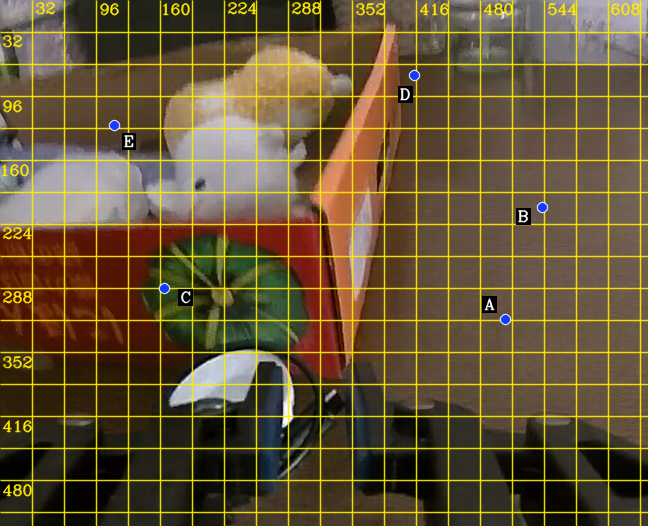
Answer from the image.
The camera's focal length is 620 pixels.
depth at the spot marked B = 0.305 meters
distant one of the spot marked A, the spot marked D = the spot marked D
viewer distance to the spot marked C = 0.211 meters
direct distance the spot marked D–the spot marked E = 0.248 meters
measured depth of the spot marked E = 0.443 meters
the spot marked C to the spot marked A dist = 0.131 meters
